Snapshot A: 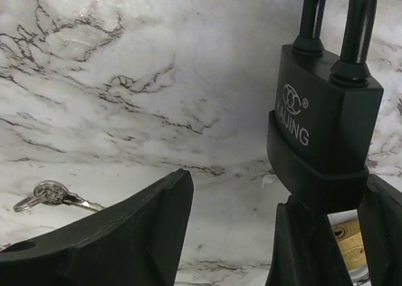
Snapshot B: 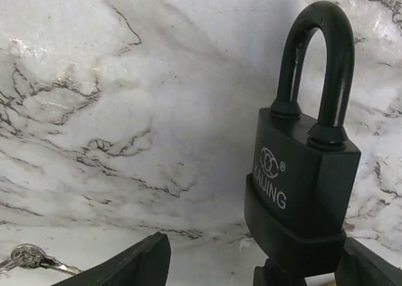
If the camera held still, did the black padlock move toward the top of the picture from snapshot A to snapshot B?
no

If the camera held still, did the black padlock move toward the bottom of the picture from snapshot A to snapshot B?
yes

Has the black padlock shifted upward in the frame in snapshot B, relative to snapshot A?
no

